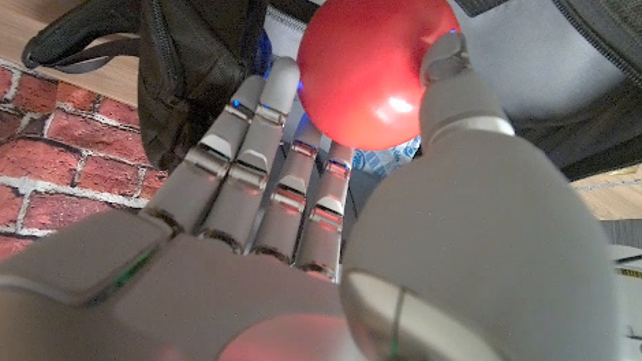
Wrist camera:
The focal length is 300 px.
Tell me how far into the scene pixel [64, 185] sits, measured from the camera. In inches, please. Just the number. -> 19.3
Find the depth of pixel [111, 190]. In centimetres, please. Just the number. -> 53.2
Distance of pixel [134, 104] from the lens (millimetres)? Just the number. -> 578
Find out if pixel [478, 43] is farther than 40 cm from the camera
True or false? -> False.
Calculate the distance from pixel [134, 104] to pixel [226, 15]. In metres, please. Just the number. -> 0.525
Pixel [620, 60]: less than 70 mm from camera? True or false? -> False.
